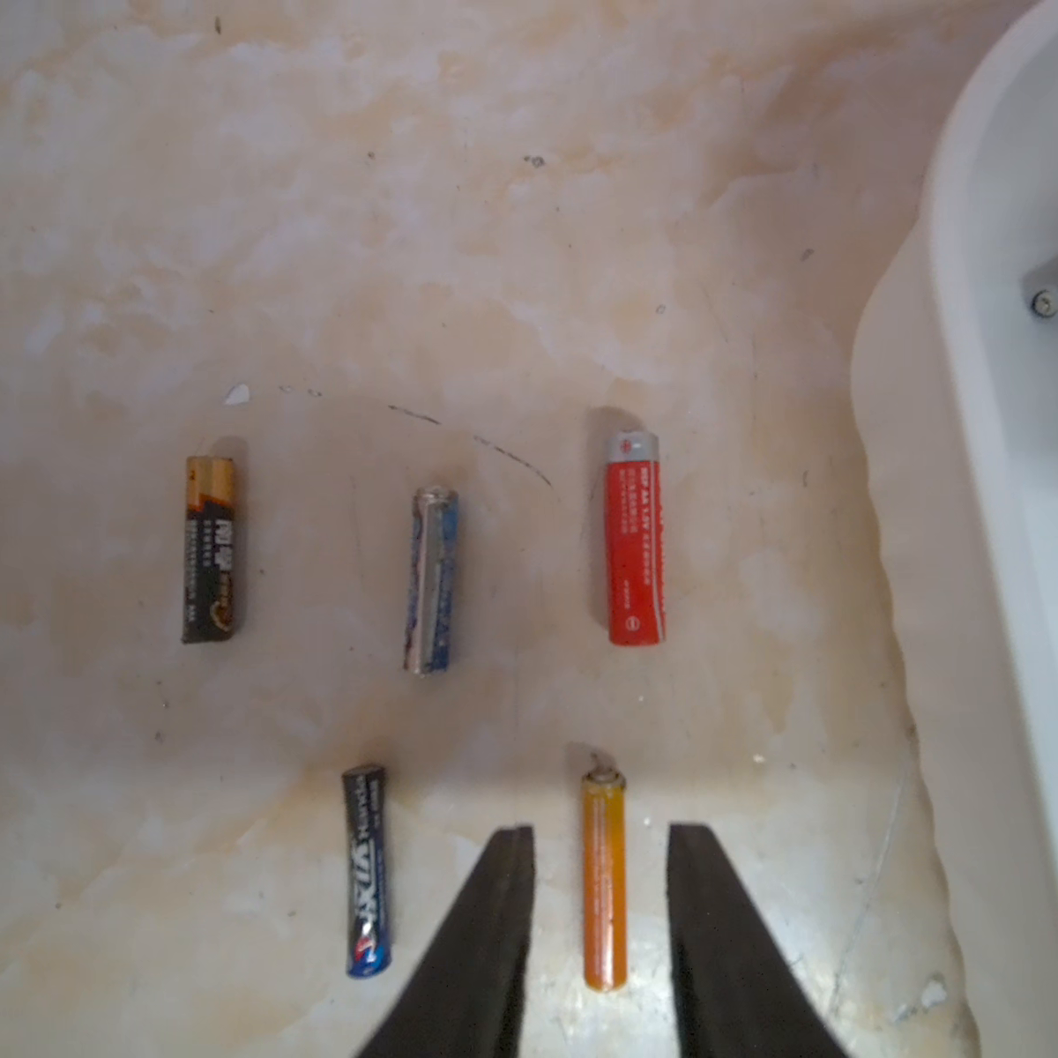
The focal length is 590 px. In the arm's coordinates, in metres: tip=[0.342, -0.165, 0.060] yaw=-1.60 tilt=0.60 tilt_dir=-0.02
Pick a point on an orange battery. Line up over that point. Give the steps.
Orange battery: at (601, 784)
Spot straight below the gripper: (595, 780)
Offset right in the image: about 0.001 m
Offset up in the image: about 0.000 m
Image right, in the arm's axes = (cos(yaw), sin(yaw)) = (cos(-1.60), sin(-1.60)) = (-0.029, -1.000)
Image up, in the arm's axes = (-sin(yaw), cos(yaw)) = (1.000, -0.029)
Move = offset right * image right + offset up * image up = 0.001 * (-0.029, -1.000) + 0.000 * (1.000, -0.029) = (0.000, -0.001) m
Goal = tip + move = (0.342, -0.165) + (0.000, -0.001) = (0.342, -0.166) m
Distance to move = sqrt(0.000^2 + (-0.001)^2) = 0.001 m
Lined up already (within 0.02 m)? 0.001 < 0.02, so yes
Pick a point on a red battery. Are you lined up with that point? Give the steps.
Red battery: at (630, 472)
Spot straight below the gripper: (595, 780)
Offset right in the image: about 0.009 m
Offset up in the image: about 0.067 m
Image right, in the arm's axes = (cos(yaw), sin(yaw)) = (cos(-1.60), sin(-1.60)) = (-0.029, -1.000)
Image up, in the arm's axes = (-sin(yaw), cos(yaw)) = (1.000, -0.029)
Move = offset right * image right + offset up * image up = 0.009 * (-0.029, -1.000) + 0.067 * (1.000, -0.029) = (0.067, -0.011) m
Goal = tip + move = (0.342, -0.165) + (0.067, -0.011) = (0.409, -0.176) m
Distance to move = sqrt(0.067^2 + (-0.011)^2) = 0.068 m
Lined up (within 0.02 m)? 0.068 >= 0.02, so no
